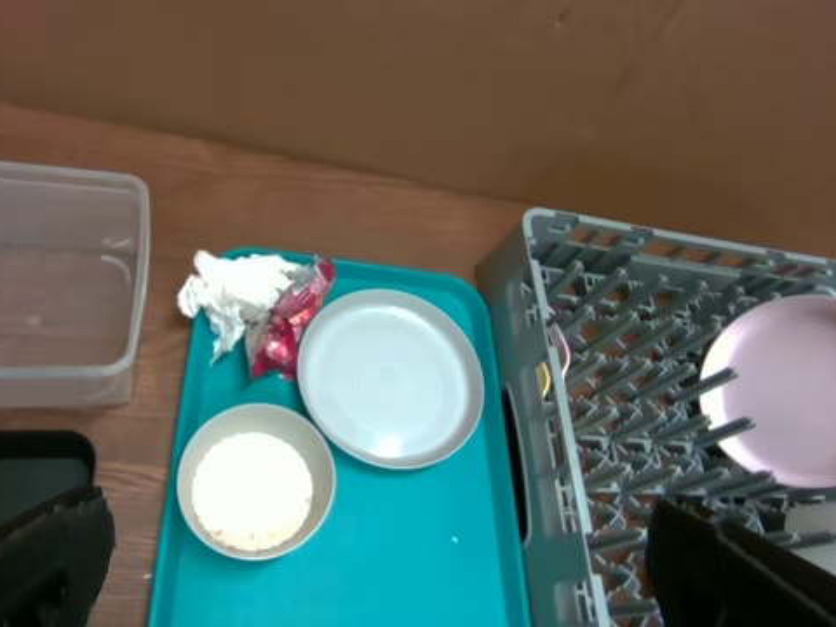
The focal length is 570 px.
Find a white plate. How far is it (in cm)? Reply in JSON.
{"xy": [389, 364], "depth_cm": 56.7}
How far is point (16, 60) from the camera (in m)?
0.574
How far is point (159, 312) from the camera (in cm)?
53.5
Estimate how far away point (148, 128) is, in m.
0.642
